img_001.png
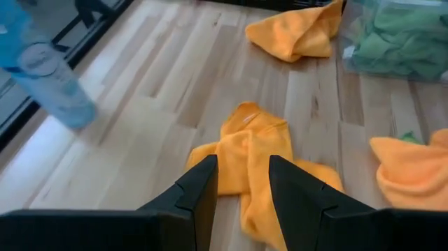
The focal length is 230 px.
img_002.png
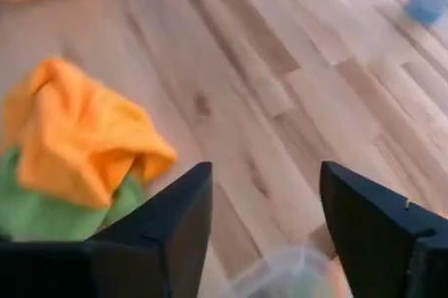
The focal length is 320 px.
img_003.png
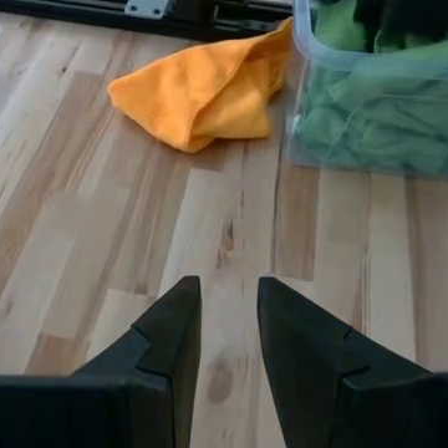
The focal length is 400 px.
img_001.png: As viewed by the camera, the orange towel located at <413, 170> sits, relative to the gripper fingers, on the right.
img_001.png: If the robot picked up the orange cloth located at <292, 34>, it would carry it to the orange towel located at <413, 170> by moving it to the right in the frame.
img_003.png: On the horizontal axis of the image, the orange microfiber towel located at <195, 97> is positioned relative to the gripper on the left.
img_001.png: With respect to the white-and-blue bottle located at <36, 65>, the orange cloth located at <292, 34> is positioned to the right in the frame.
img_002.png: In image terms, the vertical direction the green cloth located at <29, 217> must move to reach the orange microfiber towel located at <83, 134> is up.
